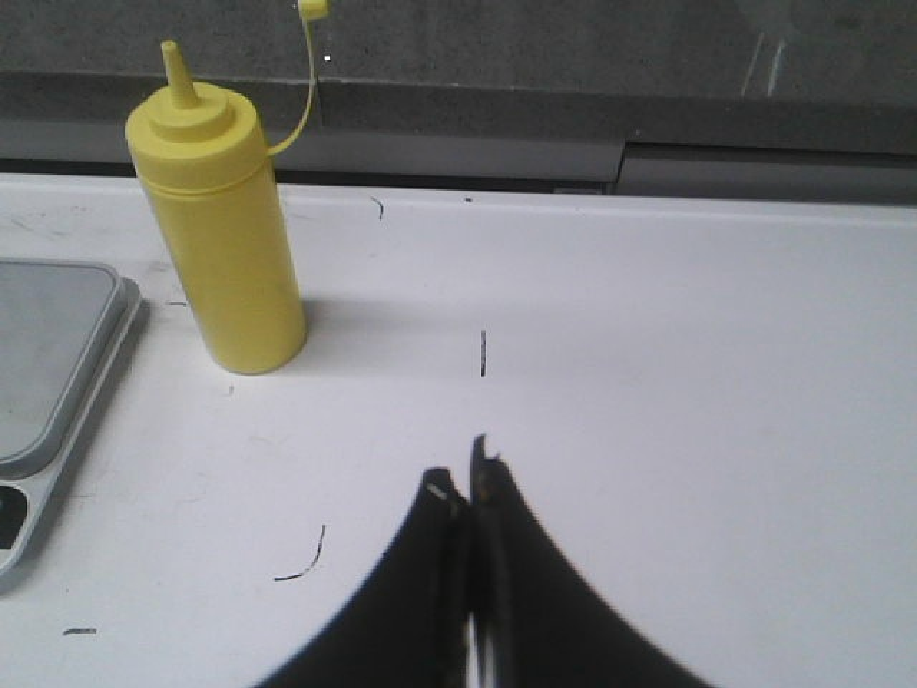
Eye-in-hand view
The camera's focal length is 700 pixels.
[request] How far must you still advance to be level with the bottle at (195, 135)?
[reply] 227 millimeters
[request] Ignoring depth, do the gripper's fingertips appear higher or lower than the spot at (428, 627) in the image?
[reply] higher
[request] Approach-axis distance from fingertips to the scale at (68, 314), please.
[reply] 291 millimeters
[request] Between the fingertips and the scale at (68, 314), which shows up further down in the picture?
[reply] the fingertips
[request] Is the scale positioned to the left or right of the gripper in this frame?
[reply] left
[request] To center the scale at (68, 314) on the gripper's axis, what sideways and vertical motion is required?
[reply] 230 millimeters left, 68 millimeters down
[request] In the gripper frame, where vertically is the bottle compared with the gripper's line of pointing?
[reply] 40 millimeters up
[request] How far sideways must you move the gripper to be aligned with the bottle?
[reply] 120 millimeters left
